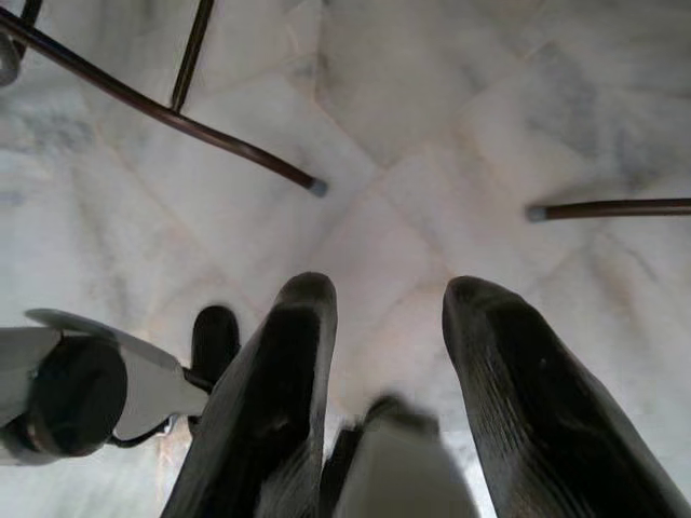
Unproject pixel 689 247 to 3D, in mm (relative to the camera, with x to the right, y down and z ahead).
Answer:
(501, -12, 634)

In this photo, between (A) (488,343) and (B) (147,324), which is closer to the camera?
(A) (488,343)

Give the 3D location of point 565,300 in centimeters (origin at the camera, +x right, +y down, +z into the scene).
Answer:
(31.9, 6.5, 63.2)

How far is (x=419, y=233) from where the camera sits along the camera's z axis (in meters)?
0.659

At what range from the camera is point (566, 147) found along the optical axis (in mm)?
678

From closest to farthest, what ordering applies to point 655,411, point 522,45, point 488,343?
point 488,343 < point 655,411 < point 522,45

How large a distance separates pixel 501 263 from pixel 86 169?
677 millimetres

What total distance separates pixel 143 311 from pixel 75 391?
1.267 ft

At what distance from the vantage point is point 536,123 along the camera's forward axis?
0.688 metres

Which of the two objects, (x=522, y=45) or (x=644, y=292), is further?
(x=522, y=45)

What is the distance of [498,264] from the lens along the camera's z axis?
2.114 feet

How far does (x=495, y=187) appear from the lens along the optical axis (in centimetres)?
66.3

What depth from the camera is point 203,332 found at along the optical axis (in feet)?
2.118

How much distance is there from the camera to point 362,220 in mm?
668

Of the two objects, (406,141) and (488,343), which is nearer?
(488,343)

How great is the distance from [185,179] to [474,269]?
472 mm

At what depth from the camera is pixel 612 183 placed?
0.661m

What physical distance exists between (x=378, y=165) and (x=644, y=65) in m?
0.521

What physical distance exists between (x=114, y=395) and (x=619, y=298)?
0.646 meters

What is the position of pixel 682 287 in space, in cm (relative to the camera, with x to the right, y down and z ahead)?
(48.5, 4.6, 62.5)

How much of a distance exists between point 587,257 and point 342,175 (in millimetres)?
385

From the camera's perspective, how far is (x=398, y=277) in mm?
651

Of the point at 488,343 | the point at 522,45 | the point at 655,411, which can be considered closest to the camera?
the point at 488,343
